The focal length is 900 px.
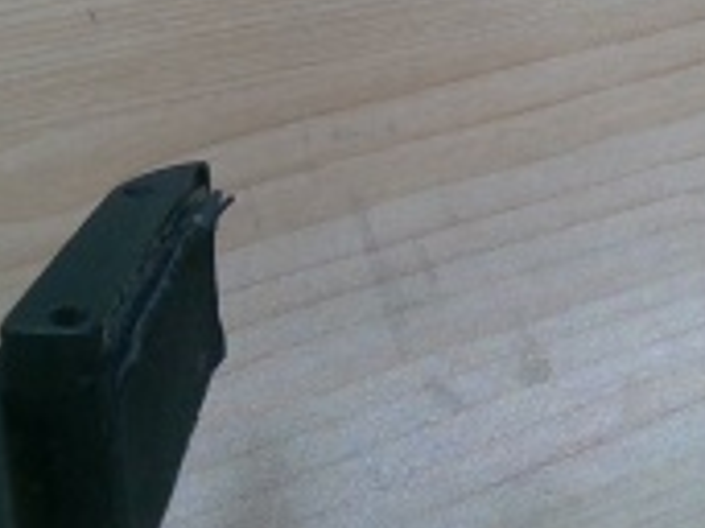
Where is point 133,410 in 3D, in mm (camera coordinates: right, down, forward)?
(-18, 12, 78)

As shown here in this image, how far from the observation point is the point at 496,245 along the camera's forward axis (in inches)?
6.45

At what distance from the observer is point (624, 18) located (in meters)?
0.19

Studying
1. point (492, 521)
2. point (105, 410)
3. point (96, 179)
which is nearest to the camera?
point (105, 410)

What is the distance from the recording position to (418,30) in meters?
0.18

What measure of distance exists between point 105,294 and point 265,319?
0.08 metres

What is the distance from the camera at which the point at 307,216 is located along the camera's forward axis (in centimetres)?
16.6

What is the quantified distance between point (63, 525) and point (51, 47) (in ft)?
0.42

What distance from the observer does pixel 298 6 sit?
0.19 m

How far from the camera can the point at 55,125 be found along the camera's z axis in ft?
0.57

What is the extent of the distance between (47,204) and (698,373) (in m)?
0.12

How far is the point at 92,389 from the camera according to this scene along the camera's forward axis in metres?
0.07

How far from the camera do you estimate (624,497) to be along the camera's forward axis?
0.14 metres

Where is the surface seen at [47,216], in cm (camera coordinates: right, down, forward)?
(-5.6, -0.9, 16.5)

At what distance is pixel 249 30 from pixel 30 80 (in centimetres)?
4.5

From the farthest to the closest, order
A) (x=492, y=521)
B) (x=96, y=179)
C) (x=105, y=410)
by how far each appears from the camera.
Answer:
(x=96, y=179) → (x=492, y=521) → (x=105, y=410)

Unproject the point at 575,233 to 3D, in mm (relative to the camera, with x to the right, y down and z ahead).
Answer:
(41, -6, 165)

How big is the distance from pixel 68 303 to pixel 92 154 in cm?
10.2

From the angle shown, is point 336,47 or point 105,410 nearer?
point 105,410

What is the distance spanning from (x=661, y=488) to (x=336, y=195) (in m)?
0.07

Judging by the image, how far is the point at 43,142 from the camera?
0.17m

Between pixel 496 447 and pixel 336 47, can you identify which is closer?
pixel 496 447
